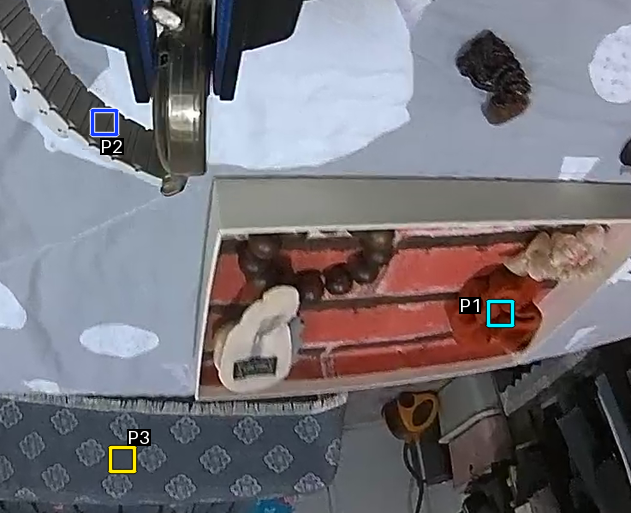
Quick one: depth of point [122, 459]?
From the lens, point [122, 459] is about 134.4 centimetres away.

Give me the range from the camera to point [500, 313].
In this image, the depth of point [500, 313] is roughly 41.6 centimetres.

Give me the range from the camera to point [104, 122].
The distance from the camera to point [104, 122] is 13.0 centimetres.

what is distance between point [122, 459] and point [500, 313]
A string stretched from point [122, 459] to point [500, 313] would measure 126.4 centimetres.

